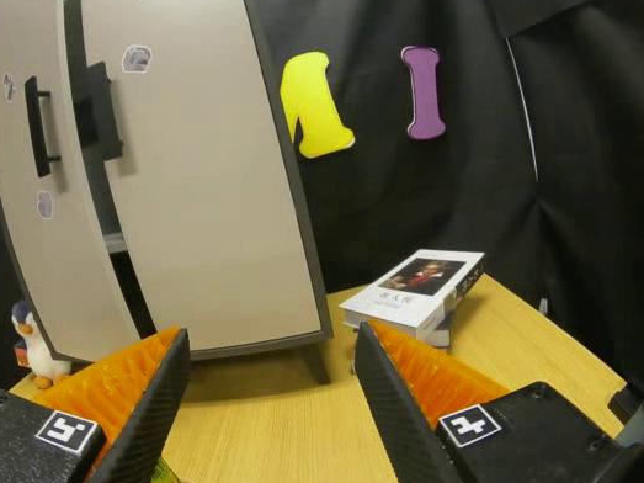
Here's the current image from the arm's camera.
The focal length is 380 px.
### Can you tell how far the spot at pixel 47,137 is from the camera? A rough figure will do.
0.37 m

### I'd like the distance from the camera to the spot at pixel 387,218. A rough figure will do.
1.07 m

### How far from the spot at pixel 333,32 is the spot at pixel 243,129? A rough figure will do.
0.69 m

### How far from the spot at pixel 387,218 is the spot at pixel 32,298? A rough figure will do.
0.91 m

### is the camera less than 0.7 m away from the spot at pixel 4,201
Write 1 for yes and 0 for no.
1

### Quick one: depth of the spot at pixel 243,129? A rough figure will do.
0.42 m

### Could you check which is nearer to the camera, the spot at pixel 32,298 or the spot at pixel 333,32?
the spot at pixel 32,298

